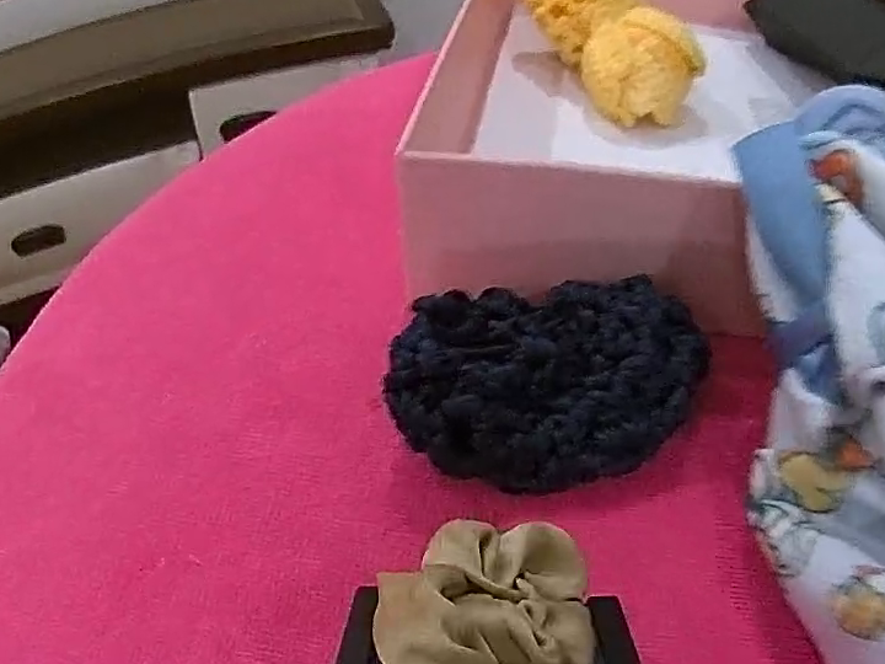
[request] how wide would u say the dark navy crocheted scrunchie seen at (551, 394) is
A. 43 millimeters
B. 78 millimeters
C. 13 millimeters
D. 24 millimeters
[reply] A.
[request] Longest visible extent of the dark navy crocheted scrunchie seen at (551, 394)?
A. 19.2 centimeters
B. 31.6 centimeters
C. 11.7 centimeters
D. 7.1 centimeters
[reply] D.
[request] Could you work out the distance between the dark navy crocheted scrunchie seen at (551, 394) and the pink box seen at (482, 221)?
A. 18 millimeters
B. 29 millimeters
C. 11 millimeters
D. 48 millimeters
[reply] D.
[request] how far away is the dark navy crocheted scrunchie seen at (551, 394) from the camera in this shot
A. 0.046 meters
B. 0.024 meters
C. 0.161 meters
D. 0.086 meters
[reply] C.
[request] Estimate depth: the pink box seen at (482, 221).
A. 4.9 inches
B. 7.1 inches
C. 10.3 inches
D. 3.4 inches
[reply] B.
